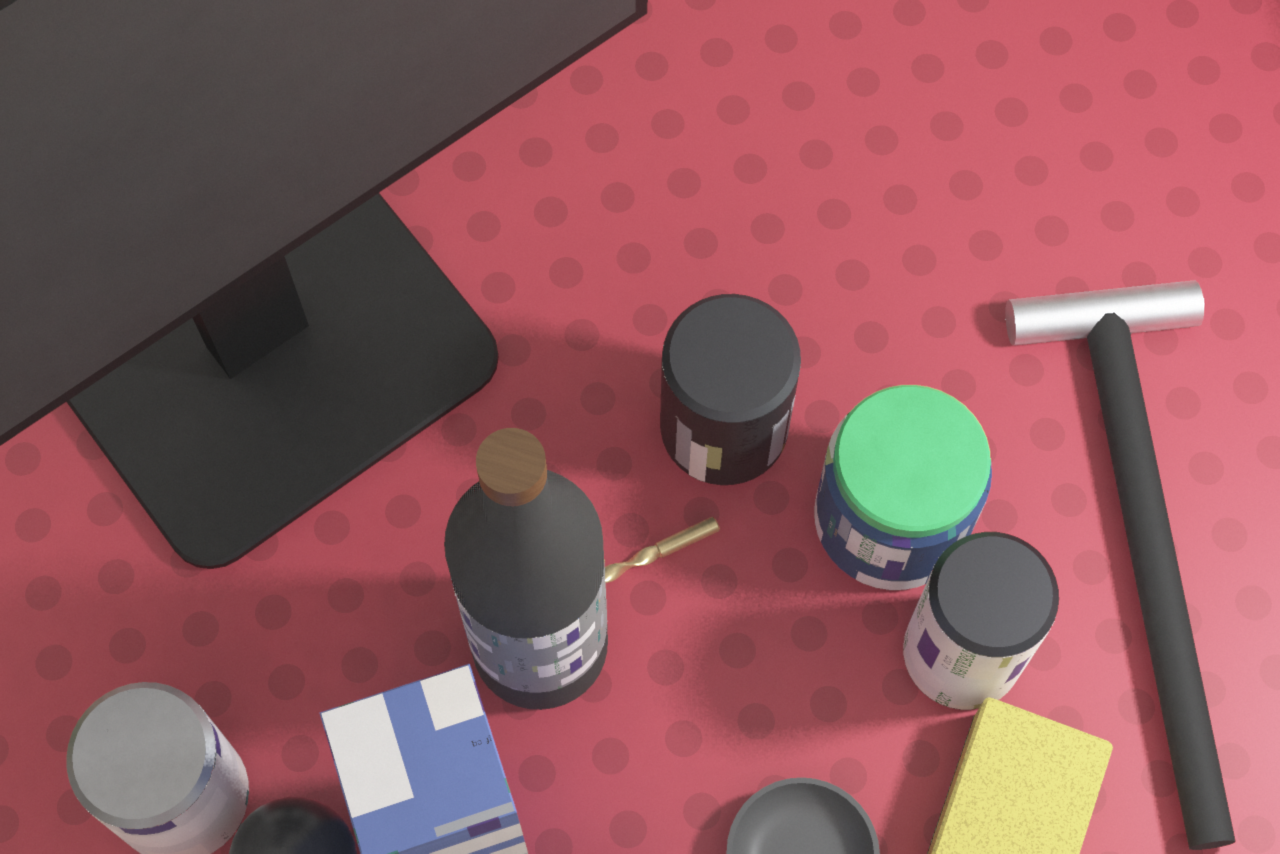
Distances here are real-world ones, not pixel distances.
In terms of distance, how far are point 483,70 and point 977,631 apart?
0.385 meters

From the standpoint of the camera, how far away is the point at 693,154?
133.5 cm

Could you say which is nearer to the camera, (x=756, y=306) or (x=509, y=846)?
(x=509, y=846)

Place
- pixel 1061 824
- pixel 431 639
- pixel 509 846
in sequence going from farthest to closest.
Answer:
pixel 431 639
pixel 1061 824
pixel 509 846

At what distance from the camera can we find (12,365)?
1076 mm

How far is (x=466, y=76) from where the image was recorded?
114.4 cm

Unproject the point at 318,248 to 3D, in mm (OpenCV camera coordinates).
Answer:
(-190, -105, 1302)

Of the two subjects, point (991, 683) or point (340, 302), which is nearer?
point (991, 683)

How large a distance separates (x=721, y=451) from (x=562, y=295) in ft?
0.530

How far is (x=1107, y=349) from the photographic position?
4.147 ft

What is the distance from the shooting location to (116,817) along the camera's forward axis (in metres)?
1.084

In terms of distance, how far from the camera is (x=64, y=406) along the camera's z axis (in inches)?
50.28

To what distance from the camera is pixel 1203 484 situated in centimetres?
126.1

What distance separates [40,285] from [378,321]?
282mm

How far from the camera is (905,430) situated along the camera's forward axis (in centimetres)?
116.1

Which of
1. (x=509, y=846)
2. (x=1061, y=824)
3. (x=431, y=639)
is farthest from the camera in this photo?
(x=431, y=639)

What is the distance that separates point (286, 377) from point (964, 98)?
1.457 feet

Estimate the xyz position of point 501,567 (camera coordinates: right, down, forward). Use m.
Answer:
(-0.064, 0.065, 1.016)

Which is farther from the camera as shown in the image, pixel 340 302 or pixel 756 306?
pixel 340 302

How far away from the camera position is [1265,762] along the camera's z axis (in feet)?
3.952

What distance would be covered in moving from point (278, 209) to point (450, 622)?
257 mm

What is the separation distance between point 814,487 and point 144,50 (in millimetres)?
488

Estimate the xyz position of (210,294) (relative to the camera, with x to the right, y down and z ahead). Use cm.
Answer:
(-22.4, -6.9, 115.1)
